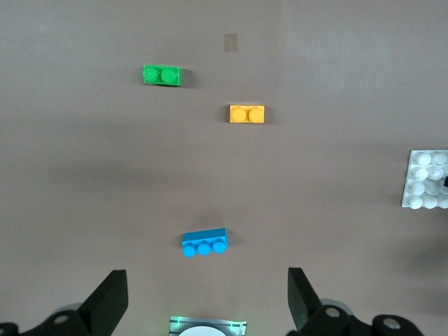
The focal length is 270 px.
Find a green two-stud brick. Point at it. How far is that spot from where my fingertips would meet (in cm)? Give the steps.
Where the fingertips would meet: pixel (209, 273), depth ≈ 16.4 cm
Green two-stud brick: pixel (162, 75), depth ≈ 46.2 cm
Ahead = object depth − fingertip depth = 46.2 − 16.4 = 29.8 cm
Right of the fingertips ≈ -9.8 cm
Down from the fingertips ≈ -22.6 cm
Total distance = √(ahead² + right² + down²) = √(29.8² + (-9.8)² + (-22.6)²) = 38.7 cm
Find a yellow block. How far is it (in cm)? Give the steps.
Pixel: (241, 113)
Opposite edges: (229, 114), (263, 114)
Size in the image = 263 − 229 = 34 px
Real size ≈ 6.0 cm
Distance = focal length × real size / size in the image = 270 × 6.0 / 34 = 47.6 cm
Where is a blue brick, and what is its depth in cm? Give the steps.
Pixel: (201, 241)
Opposite edges: (182, 246), (227, 239)
Size in the image = √((227 − 182)² + (246 − 239)²) = 46 px
Real size ≈ 9.8 cm
Distance = focal length × real size / size in the image = 270 × 9.8 / 46 = 57.5 cm
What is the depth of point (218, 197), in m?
0.58
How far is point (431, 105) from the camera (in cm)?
52.7
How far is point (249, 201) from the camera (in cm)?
58.8
